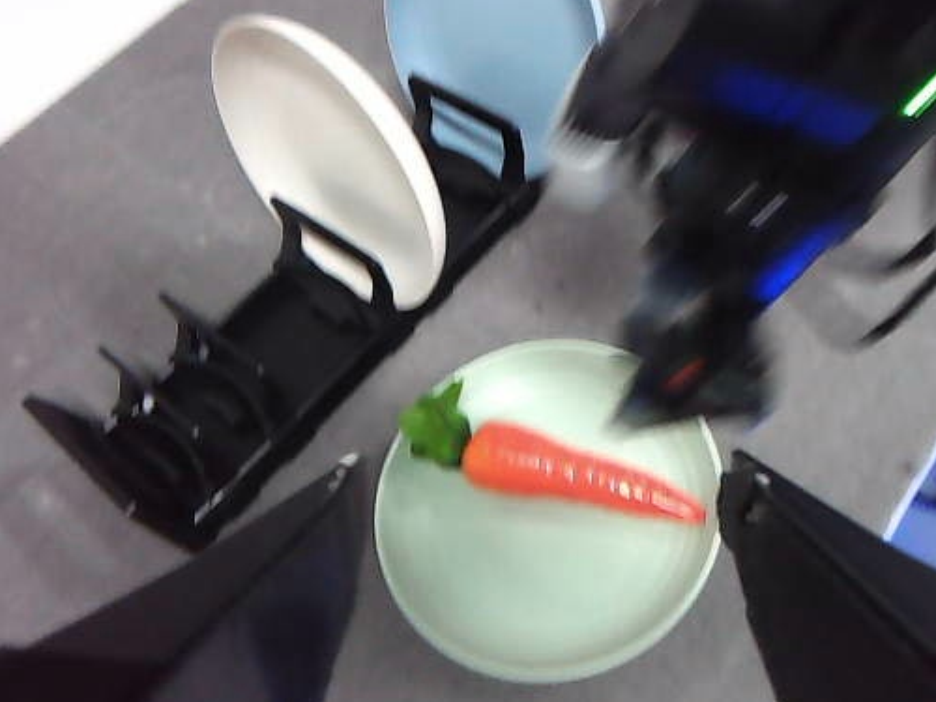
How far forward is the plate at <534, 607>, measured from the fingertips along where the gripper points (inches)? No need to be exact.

11

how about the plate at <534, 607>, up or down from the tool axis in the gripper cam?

down

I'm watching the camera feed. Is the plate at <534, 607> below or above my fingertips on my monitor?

below

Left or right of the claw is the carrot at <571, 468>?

right

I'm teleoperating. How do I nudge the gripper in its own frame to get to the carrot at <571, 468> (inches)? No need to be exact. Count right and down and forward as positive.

(1, 7, 12)

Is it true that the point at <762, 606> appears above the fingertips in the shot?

no

